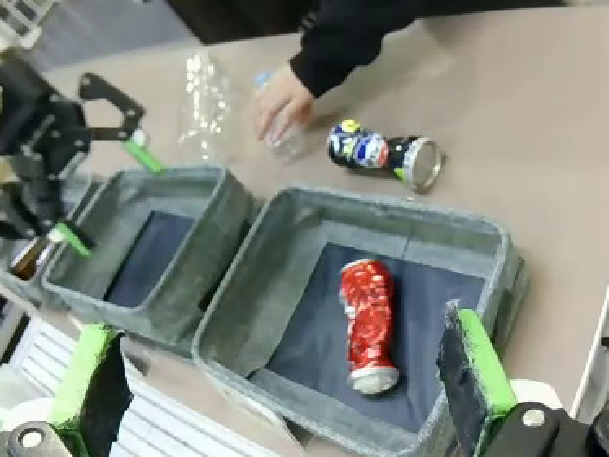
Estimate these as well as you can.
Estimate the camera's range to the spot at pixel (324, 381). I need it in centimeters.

60.0

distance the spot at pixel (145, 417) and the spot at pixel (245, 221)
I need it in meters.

0.404

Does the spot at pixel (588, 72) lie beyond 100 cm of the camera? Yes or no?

No.

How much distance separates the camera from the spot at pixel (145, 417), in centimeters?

91.1

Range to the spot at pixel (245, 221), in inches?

29.0

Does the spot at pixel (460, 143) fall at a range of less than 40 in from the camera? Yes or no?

Yes.

